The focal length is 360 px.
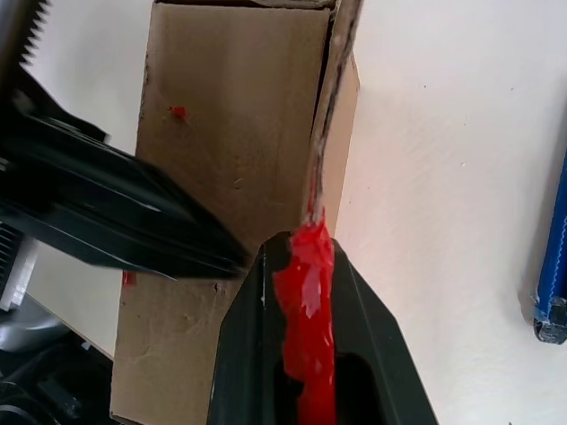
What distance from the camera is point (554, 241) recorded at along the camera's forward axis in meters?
0.15

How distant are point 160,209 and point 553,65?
0.583 ft

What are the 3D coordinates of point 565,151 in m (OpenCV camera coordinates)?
(0.125, -0.027, 0.158)

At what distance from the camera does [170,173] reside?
10.7 centimetres

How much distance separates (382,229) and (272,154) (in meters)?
0.10

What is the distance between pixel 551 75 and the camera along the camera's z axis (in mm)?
158

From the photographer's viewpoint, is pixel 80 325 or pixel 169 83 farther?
pixel 80 325

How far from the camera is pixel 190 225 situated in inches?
3.91

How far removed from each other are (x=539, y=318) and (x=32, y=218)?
18.9 cm

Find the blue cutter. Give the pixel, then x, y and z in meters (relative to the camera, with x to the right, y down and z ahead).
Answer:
(557,257), at (0.115, 0.019, 0.149)

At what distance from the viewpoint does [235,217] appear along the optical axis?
0.10m

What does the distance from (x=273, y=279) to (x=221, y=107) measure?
0.06 m

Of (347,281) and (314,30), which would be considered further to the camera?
(314,30)

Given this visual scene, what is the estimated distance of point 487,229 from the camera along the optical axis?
0.551ft

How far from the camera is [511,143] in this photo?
163 mm

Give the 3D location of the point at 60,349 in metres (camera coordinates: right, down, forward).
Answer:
(-0.244, 0.150, 0.382)

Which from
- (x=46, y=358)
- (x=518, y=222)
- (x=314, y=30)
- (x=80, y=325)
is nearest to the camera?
(x=314, y=30)

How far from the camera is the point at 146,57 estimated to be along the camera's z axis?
0.11 m
